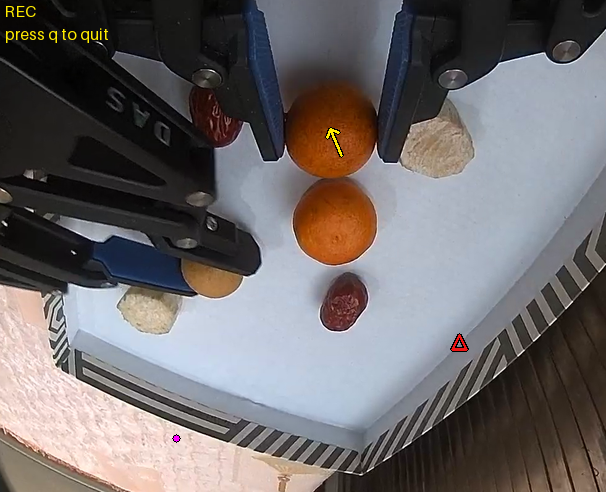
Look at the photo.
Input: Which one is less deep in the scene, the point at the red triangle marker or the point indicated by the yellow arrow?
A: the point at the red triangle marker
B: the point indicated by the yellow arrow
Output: B
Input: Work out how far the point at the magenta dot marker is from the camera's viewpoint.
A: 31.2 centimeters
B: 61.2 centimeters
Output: A
